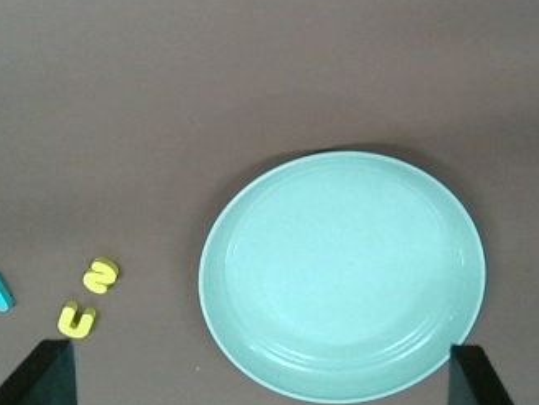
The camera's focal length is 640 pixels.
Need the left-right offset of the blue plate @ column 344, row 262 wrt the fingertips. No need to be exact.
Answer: For the blue plate @ column 344, row 262: 4 centimetres right.
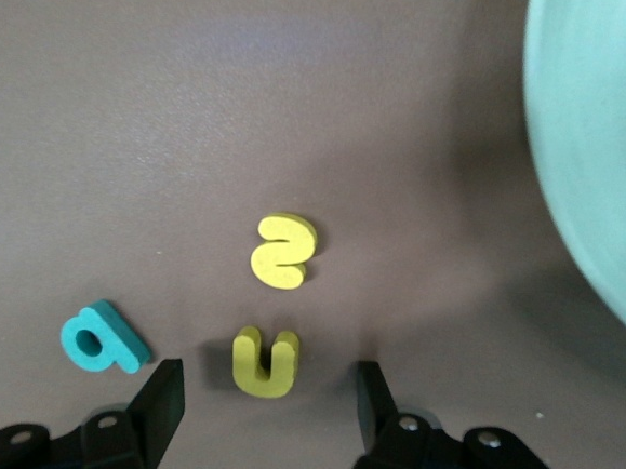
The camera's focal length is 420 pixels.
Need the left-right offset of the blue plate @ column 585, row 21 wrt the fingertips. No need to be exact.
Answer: For the blue plate @ column 585, row 21: 9 centimetres right.
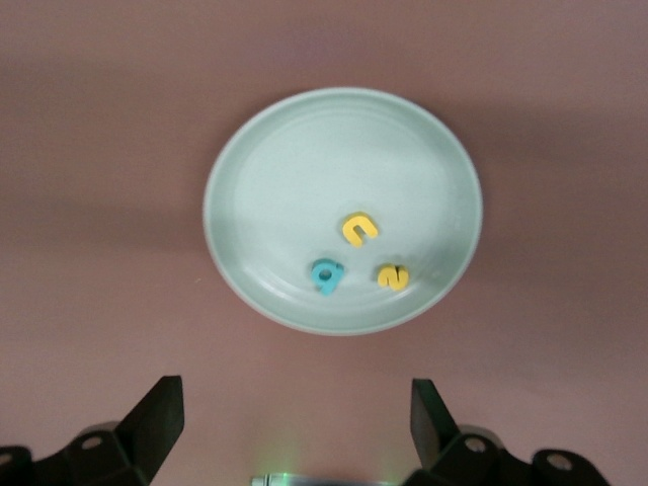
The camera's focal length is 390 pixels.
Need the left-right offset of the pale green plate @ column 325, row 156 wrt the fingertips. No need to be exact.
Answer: For the pale green plate @ column 325, row 156: 1 centimetre right.
